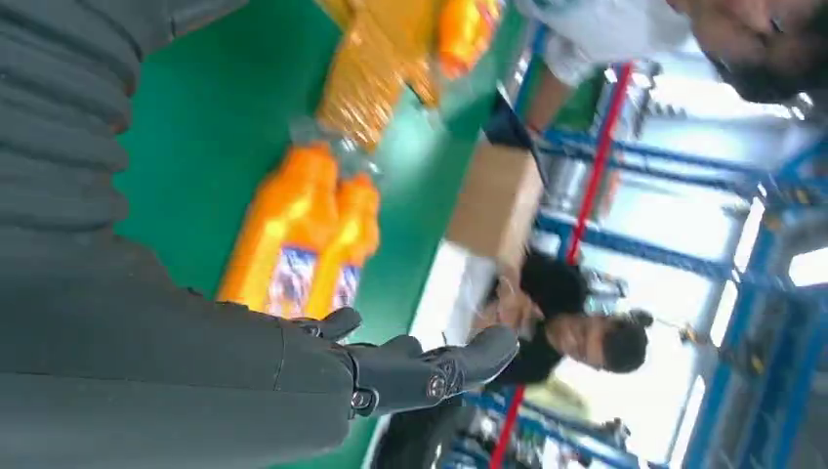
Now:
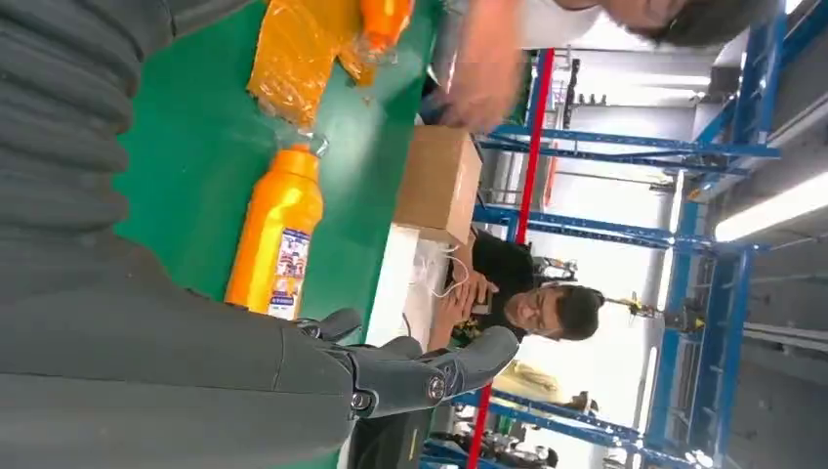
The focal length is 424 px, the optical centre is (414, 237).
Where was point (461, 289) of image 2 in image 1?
[504, 311]
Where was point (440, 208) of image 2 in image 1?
[494, 230]
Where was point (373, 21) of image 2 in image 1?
[448, 45]
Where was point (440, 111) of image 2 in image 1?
[506, 130]
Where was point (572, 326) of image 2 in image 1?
[616, 362]
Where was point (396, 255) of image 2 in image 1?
[443, 272]
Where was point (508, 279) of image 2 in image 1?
[553, 300]
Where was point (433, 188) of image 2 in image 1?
[488, 209]
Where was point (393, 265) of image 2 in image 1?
[438, 282]
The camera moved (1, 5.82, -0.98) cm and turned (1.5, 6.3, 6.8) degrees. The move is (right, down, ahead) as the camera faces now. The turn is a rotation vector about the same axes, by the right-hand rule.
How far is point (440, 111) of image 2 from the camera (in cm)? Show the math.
Same point in image 1: (506, 130)
Lens distortion: small
With the camera's turn undone = (506, 130) rotated by (-1.5, -6.3, -6.8) degrees = (446, 136)
Shift in y = 136 - 111 = 25 px
Pixels from centre = 136 - 237 = -101 px
Depth = (focal length × move down - pixels from centre × move ahead) / shift = (424 × 5.82 - (-101) × (-0.98)) / 25 = (2467.68 - 98.98) / 25 = 2368.7 / 25 = 94.7 cm
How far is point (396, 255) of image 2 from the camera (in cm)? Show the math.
Same point in image 1: (443, 272)
Lens distortion: small
With the camera's turn undone = (443, 272) rotated by (-1.5, -6.3, -6.8) degrees = (401, 282)
Shift in y = 282 - 255 = 27 px
Pixels from centre = 282 - 237 = 45 px
Depth = (focal length × move down - pixels from centre × move ahead) / shift = (424 × 5.82 - 45 × (-0.98)) / 27 = (2467.68 - (-44.1)) / 27 = 2511.78 / 27 = 93.0 cm
